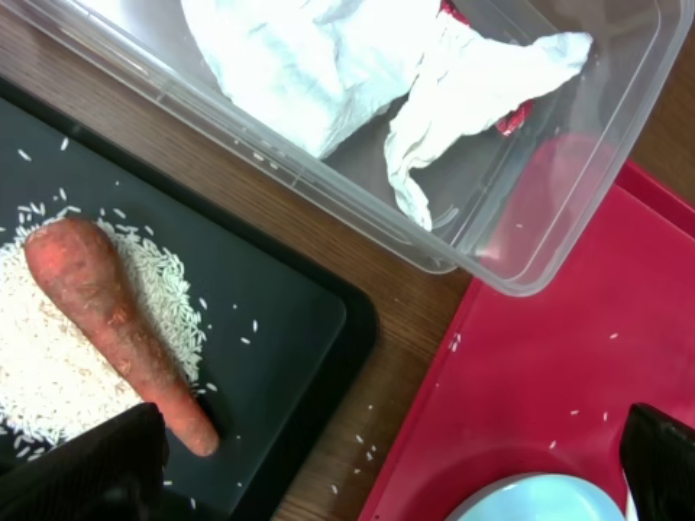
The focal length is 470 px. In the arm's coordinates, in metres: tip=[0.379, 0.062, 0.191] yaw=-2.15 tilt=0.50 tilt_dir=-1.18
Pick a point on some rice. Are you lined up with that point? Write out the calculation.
Rice: at (47, 385)
Where the gripper would land: (298, 301)
Gap right in the image ~ -0.133 m
Gap up in the image ~ -0.042 m
Image right, in the arm's axes = (cos(yaw), sin(yaw)) = (cos(-2.15), sin(-2.15)) = (-0.547, -0.837)
Image up, in the arm's axes = (-sin(yaw), cos(yaw)) = (0.837, -0.547)
Move = gap right * image right + gap up * image up = -0.133 * (-0.547, -0.837) + (-0.042) * (0.837, -0.547) = (0.038, 0.134) m
Goal = tip + move = (0.379, 0.062) + (0.038, 0.134) = (0.417, 0.196) m
Distance to move = sqrt(0.038**2 + 0.134**2) = 0.139 m
Lined up (within 0.02 m)? 0.139 >= 0.02, so no
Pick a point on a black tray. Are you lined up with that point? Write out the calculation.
Black tray: at (283, 377)
Where the gripper would land: (298, 301)
Gap right in the image ~ -0.010 m
Gap up in the image ~ -0.047 m
Image right, in the arm's axes = (cos(yaw), sin(yaw)) = (cos(-2.15), sin(-2.15)) = (-0.547, -0.837)
Image up, in the arm's axes = (-sin(yaw), cos(yaw)) = (0.837, -0.547)
Move = gap right * image right + gap up * image up = -0.010 * (-0.547, -0.837) + (-0.047) * (0.837, -0.547) = (-0.034, 0.034) m
Goal = tip + move = (0.379, 0.062) + (-0.034, 0.034) = (0.345, 0.096) m
Distance to move = sqrt((-0.034)**2 + 0.034**2) = 0.048 m
Lined up (within 0.02 m)? 0.048 >= 0.02, so no
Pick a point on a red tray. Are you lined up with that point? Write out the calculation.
Red tray: at (655, 326)
Where the gripper would land: (298, 301)
Gap right in the image ~ 0.279 m
Gap up in the image ~ -0.028 m
Image right, in the arm's axes = (cos(yaw), sin(yaw)) = (cos(-2.15), sin(-2.15)) = (-0.547, -0.837)
Image up, in the arm's axes = (-sin(yaw), cos(yaw)) = (0.837, -0.547)
Move = gap right * image right + gap up * image up = 0.279 * (-0.547, -0.837) + (-0.028) * (0.837, -0.547) = (-0.176, -0.218) m
Goal = tip + move = (0.379, 0.062) + (-0.176, -0.218) = (0.203, -0.156) m
Distance to move = sqrt((-0.176)**2 + (-0.218)**2) = 0.280 m
Lined up (within 0.02 m)? 0.280 >= 0.02, so no
